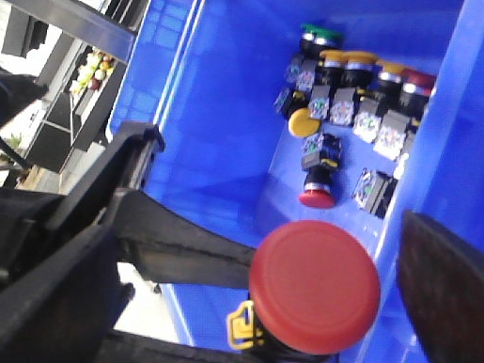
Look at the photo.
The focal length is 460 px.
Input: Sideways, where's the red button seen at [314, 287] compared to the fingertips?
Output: 1.5 centimetres to the right
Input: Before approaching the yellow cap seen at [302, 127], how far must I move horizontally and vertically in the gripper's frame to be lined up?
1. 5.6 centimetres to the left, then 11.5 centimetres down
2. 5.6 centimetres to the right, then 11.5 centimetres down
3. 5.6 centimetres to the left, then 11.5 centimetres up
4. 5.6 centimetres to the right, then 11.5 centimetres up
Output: 2. 5.6 centimetres to the right, then 11.5 centimetres down
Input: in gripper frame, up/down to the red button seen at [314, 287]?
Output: 1.5 centimetres down
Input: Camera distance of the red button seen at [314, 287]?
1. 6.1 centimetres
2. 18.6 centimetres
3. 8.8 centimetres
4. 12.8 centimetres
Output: 4. 12.8 centimetres
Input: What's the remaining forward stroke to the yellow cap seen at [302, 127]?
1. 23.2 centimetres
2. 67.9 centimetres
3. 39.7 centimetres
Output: 3. 39.7 centimetres
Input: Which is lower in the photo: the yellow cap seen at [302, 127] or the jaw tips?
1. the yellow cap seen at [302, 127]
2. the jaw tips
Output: 2. the jaw tips
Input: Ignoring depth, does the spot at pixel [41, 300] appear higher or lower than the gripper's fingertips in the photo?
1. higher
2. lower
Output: 2. lower
